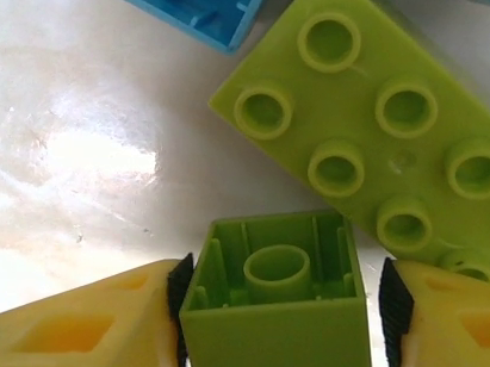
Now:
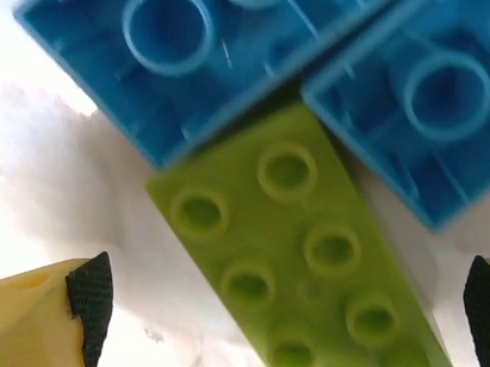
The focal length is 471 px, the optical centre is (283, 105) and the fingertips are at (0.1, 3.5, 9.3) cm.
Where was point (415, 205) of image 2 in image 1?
out of view
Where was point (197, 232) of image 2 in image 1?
[269, 132]
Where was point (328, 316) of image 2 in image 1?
[429, 177]
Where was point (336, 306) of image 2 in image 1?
[434, 169]
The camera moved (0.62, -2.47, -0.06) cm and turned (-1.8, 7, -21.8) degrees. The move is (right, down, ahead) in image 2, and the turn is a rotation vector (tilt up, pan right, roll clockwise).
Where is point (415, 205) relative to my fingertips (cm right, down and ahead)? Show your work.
Match in image 1: out of view, so can't triangulate
Depth by eye: about 7.3 cm
Right of the camera = (x - centre x) * depth / focal length = (415 - 283) * 7.3 / 471 = 2.0 cm
Down from the camera = (y - centre y) * depth / focal length = (205 - 105) * 7.3 / 471 = 1.5 cm
From the fingertips = (right, down, depth) - fingertips = (2.0, 1.5, 7.3) - (0.1, 3.5, 9.3) = (1.9, -2.0, -2.0) cm
Between the fingers? no
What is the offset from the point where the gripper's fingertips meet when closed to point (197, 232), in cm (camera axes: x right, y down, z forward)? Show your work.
Match in image 1: (269, 132)
Lens distortion: small
Corrected for the turn = (269, 132) rotated by (1.8, -7, 21.8) degrees = (206, 100)
Parallax in y = 100 - 232 = -132 px
Pixels from centre = 100 - 105 = -5 px
Depth = (focal length * move down - pixels from centre * move ahead) / parallax = (471 * (-2.47) - (-5) * (-0.06)) / (-132) = (-1163.37 - 0.3) / (-132) = -1163.67 / (-132) = 8.8 cm
Right of the camera = (x - centre x) * depth / focal length = (197 - 283) * 8.8 / 471 = -1.6 cm
Down from the camera = (y - centre y) * depth / focal length = (232 - 105) * 8.8 / 471 = 2.4 cm
From the fingertips = (right, down, depth) - fingertips = (-1.6, 2.4, 8.8) - (0.1, 3.5, 9.3) = (-1.7, -1.1, -0.5) cm
Between the fingers? maybe
